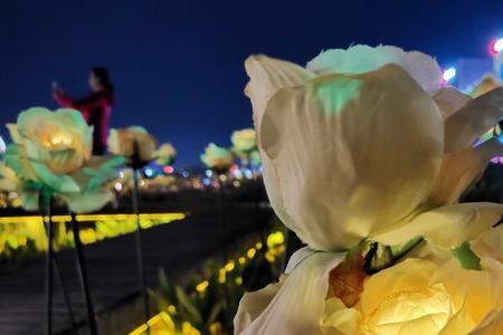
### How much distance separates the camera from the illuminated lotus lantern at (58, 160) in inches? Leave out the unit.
47.4

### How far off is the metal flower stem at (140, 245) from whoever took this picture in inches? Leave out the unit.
65.6

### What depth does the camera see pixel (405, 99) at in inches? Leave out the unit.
24.8

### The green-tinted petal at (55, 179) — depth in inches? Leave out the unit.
47.7

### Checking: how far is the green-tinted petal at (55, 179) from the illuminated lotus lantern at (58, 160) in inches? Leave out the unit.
0.9

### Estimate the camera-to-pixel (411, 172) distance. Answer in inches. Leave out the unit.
25.2

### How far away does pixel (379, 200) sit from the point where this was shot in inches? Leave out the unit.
25.2

